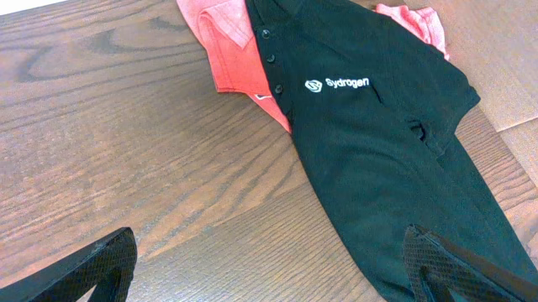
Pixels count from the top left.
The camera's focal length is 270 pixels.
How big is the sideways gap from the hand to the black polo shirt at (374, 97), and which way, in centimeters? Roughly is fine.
Something like 14 centimeters to the right.
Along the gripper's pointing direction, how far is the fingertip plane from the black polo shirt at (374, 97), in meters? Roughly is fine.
Still 0.28 meters.
